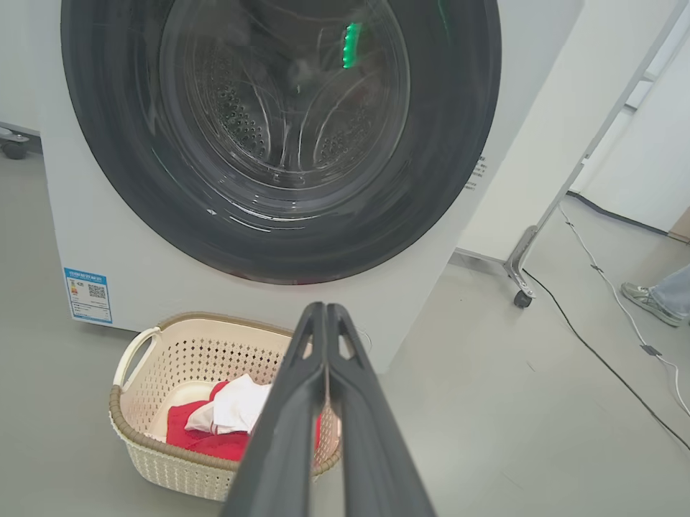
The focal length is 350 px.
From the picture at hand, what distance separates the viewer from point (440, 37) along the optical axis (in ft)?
1.24

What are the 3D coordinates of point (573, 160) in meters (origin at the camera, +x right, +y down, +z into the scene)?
(0.624, -0.268, 0.999)

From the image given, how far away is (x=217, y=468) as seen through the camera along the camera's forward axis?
354 mm

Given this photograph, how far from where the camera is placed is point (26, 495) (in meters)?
0.35

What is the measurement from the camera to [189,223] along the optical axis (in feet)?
1.49

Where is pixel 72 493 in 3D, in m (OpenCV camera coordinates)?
(-0.320, 0.278, 0.370)

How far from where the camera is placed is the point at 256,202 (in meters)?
0.47

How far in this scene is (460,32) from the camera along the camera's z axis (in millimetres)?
372

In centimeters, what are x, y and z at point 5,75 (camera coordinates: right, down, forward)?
(-88.9, -48.6, 84.6)

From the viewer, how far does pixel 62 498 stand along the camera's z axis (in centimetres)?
36.2

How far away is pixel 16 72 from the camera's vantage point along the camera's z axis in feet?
2.78

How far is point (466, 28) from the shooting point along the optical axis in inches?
14.55
